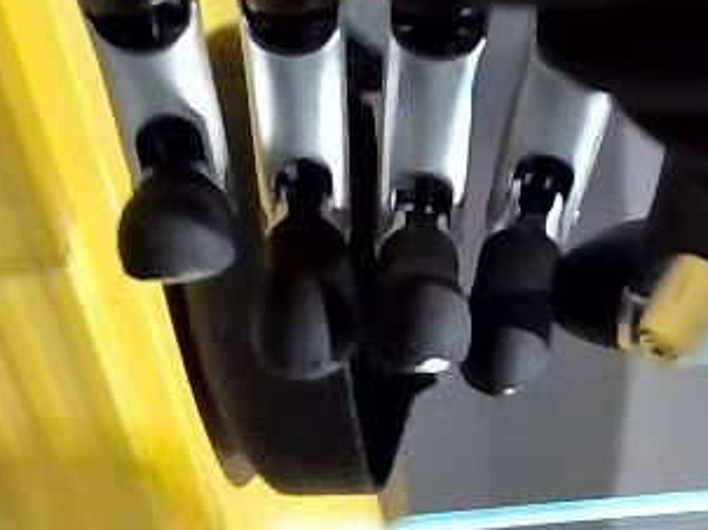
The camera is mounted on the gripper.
From the camera's viewpoint, the closer of point [80, 252] and point [308, 315] is point [308, 315].
When point [200, 505] and point [411, 85] are compared by camera distance, the farther is point [200, 505].
The depth of point [509, 287] is 0.127 metres.
The depth of point [36, 484] is 0.123 metres.
